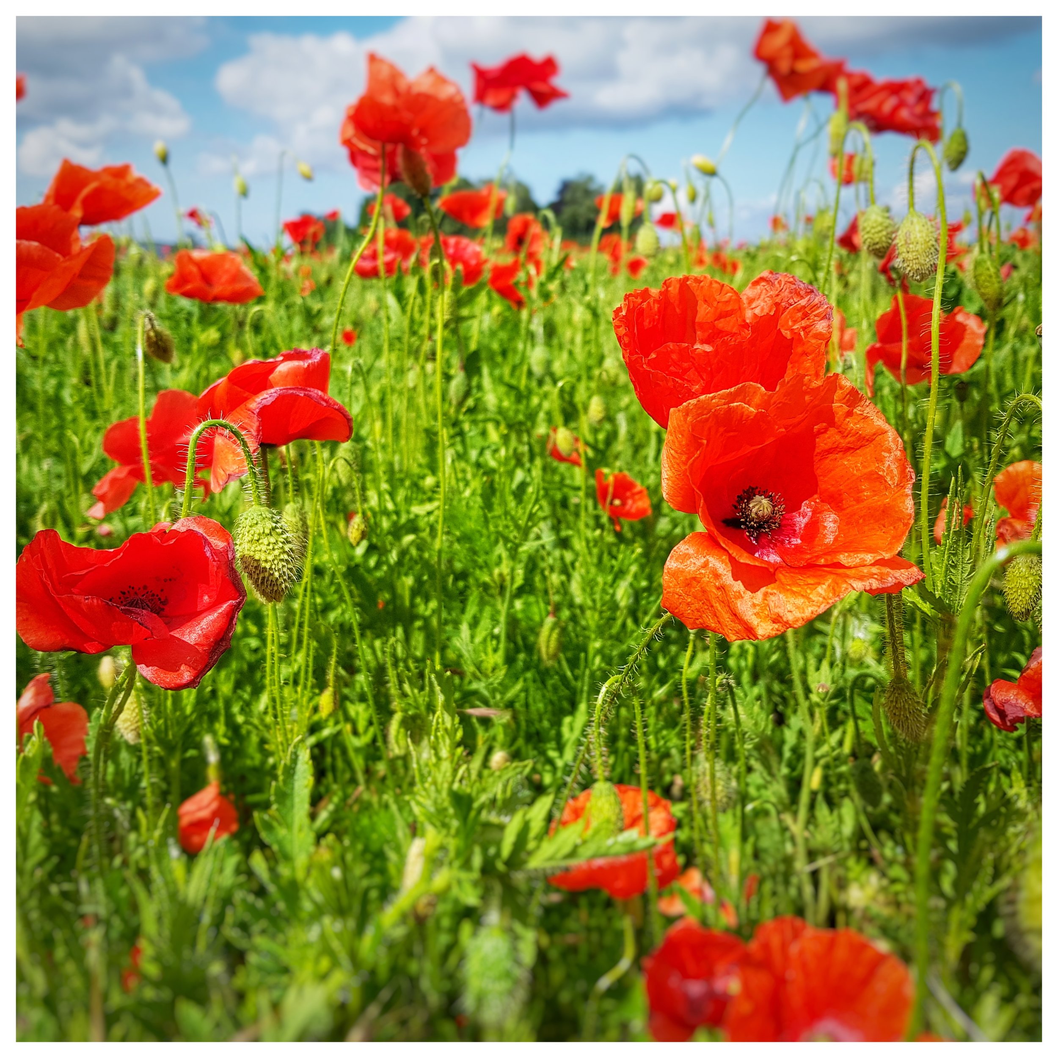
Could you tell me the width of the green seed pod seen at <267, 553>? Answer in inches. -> 0.6
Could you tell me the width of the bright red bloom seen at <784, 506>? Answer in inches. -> 2.4
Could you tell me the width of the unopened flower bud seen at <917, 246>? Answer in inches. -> 0.5
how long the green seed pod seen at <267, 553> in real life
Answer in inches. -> 0.9
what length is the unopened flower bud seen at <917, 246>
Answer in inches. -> 0.8
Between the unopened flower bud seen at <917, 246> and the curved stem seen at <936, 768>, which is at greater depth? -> unopened flower bud
